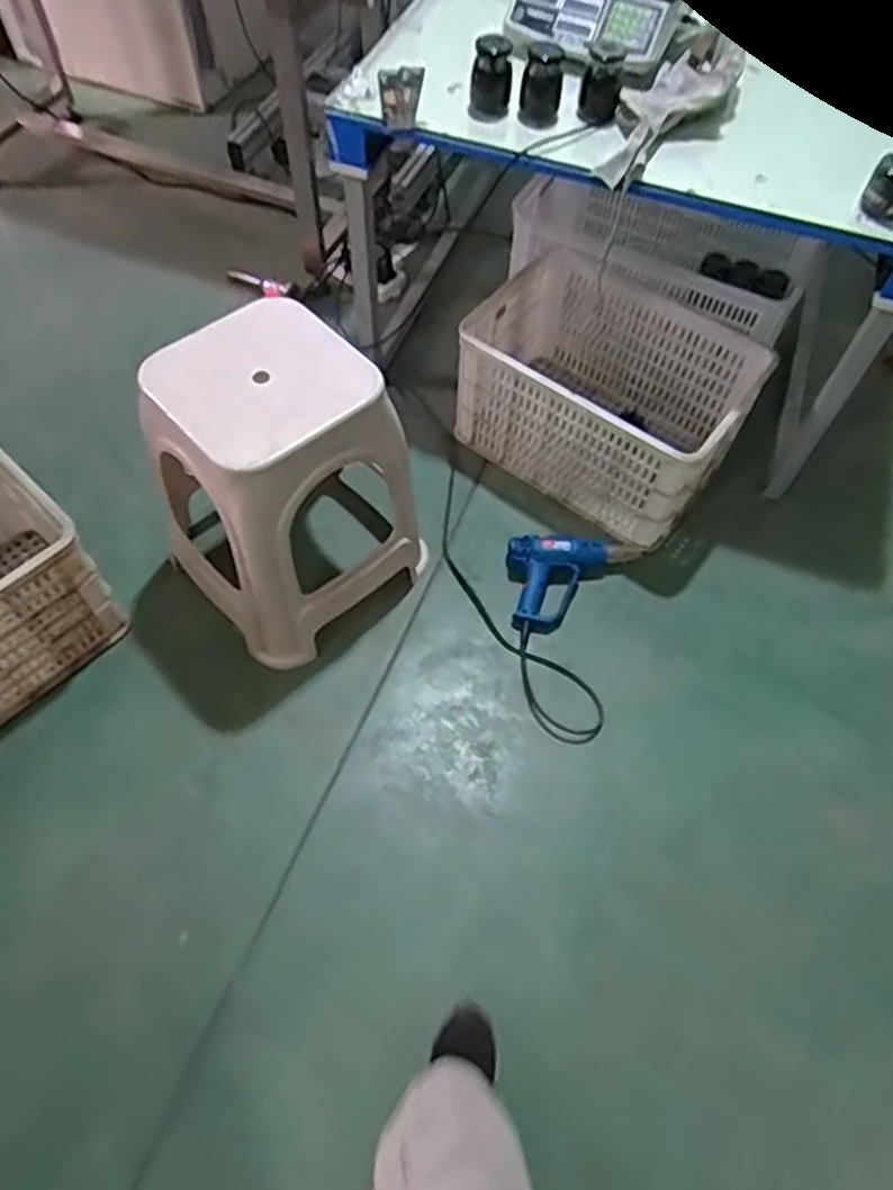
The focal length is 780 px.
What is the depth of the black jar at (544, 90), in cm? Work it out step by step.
Edges: (547, 42), (535, 128)
True size ≈ 14.0 cm
Size in the image = √((547 - 535)² + (128 - 42)²) = 87 px
Distance = focal length · true size / size in the image = 780 · 14.0 / 87 = 125.5 cm
